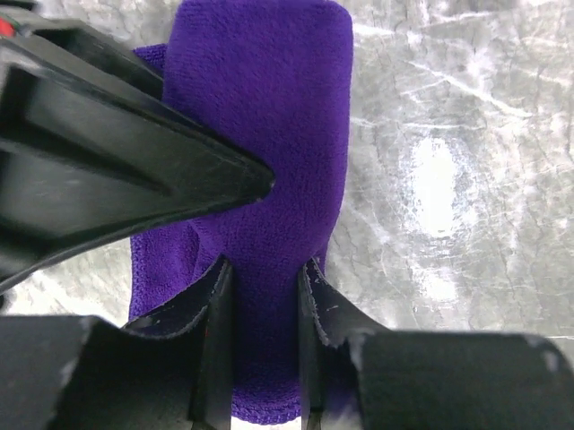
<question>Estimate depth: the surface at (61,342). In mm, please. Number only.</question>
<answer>34</answer>
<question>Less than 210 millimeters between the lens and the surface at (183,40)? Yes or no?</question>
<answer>Yes</answer>
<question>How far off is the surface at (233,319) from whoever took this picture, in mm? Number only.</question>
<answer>117</answer>
